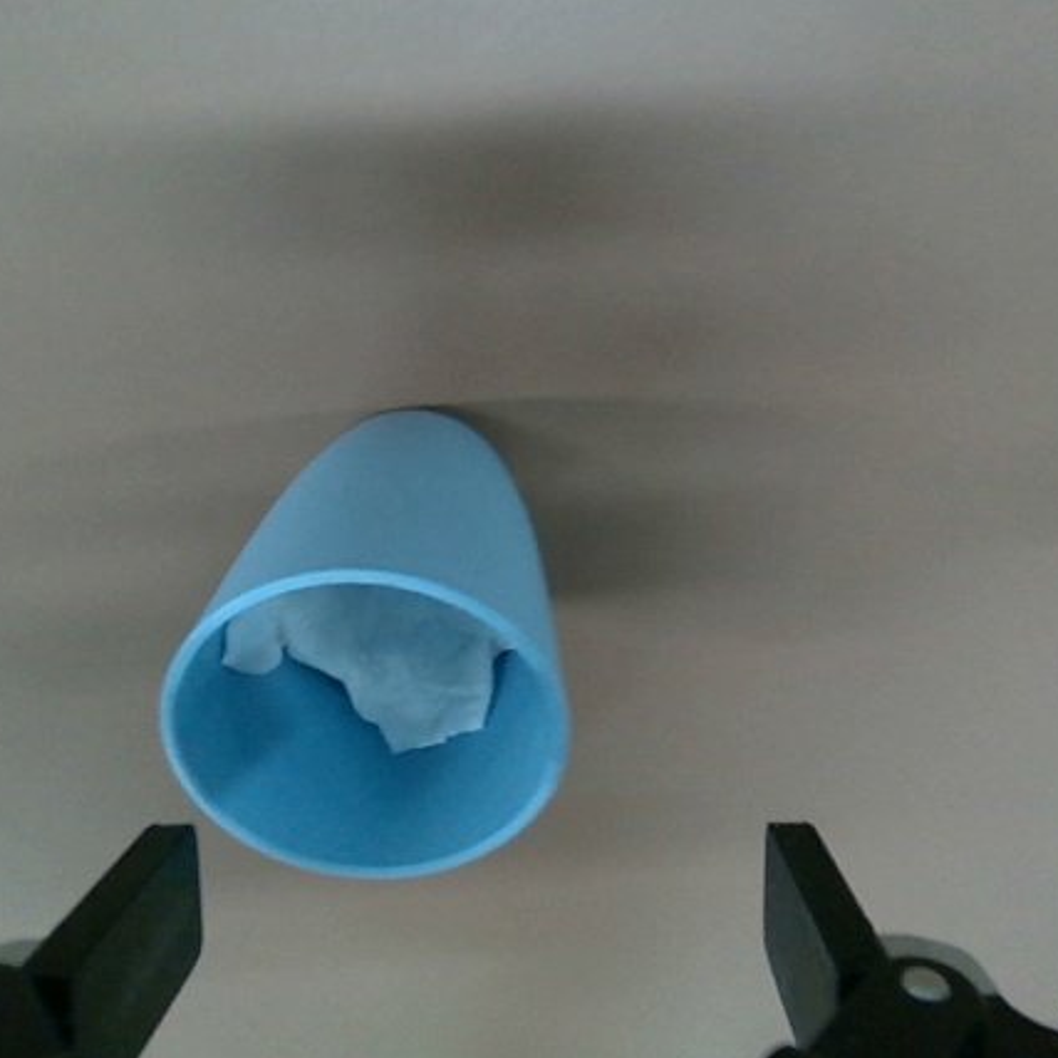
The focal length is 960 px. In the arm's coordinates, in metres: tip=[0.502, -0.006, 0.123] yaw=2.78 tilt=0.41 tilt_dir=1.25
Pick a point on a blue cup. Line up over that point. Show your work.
Blue cup: pixel (407, 506)
Where the gripper would land: (497, 484)
Error right in the image ≈ -0.016 m
Error up in the image ≈ 0.034 m (measured in the arm's xy plane; from this camera angle, the point appears below the landing spot)
Image right, in the arm's axes = (cos(yaw), sin(yaw)) = (cos(2.78), sin(2.78)) = (-0.935, 0.354)
Image up, in the arm's axes = (-sin(yaw), cos(yaw)) = (-0.354, -0.935)
Move = error right * image right + error up * image up = -0.016 * (-0.935, 0.354) + 0.034 * (-0.354, -0.935) = (0.003, -0.037) m
Target = tip + move = (0.502, -0.006) + (0.003, -0.037) = (0.505, -0.043) m
Distance to move = sqrt(0.003^2 + (-0.037)^2) = 0.037 m
Lined up before the move (within 0.02 m)? 0.037 >= 0.02, so no
